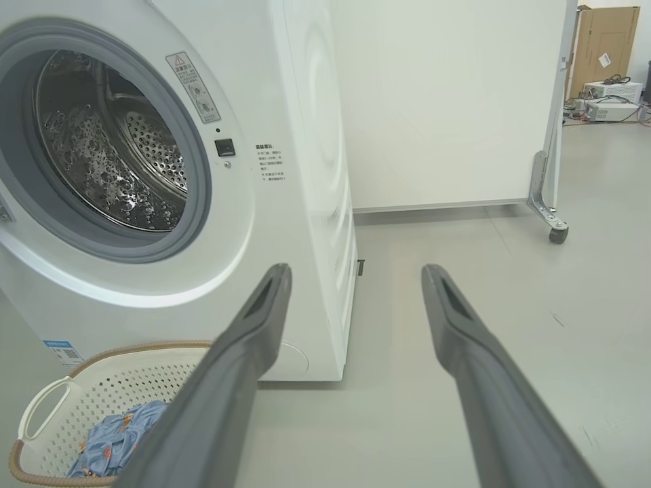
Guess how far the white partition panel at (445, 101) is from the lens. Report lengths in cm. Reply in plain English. Approximately 96.5 centimeters.
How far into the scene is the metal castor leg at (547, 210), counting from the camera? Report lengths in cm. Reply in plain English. I'd estimate 100.3 centimeters.
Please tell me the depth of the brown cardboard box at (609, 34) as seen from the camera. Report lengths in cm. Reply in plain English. Roughly 235.8 centimeters.
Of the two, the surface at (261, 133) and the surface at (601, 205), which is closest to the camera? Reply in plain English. It looks like the surface at (261, 133) is nearer.
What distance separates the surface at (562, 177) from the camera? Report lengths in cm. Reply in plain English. Its depth is about 134.2 centimeters.
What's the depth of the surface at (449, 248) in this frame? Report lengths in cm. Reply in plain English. I'd estimate 99.5 centimeters.
